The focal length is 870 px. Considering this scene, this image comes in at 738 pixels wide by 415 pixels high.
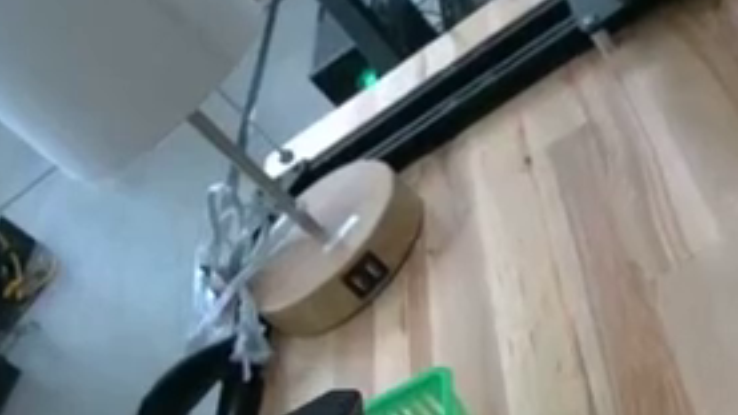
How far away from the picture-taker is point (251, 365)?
2.013 ft

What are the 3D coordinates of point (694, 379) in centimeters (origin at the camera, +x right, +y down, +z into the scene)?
(14.6, 7.7, 36.6)

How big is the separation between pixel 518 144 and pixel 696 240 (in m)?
0.206

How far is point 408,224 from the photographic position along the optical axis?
2.026 ft

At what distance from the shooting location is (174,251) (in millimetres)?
3466

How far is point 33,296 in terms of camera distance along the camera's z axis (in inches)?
167.32

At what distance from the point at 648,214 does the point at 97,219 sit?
4.205m

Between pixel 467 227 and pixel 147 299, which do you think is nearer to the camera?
pixel 467 227

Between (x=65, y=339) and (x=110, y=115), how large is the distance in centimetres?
326.9

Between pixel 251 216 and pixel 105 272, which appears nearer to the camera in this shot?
pixel 251 216

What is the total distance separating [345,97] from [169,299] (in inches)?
50.52

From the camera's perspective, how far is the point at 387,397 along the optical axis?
41.1 cm

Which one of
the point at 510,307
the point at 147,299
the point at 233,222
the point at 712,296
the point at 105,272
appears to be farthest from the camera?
the point at 105,272

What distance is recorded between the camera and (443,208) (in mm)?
621

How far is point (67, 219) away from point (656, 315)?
4.648m

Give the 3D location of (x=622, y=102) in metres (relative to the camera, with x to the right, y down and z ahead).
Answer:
(0.168, -0.070, 0.563)

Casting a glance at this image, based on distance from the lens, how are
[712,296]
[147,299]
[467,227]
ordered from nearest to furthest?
[712,296]
[467,227]
[147,299]

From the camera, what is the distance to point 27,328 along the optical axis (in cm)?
399.1

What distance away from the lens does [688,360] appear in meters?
0.376

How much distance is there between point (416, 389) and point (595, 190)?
185mm

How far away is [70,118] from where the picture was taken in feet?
1.708

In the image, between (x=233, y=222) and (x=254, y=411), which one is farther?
(x=233, y=222)

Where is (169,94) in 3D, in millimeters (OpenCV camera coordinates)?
(-107, -61, 521)
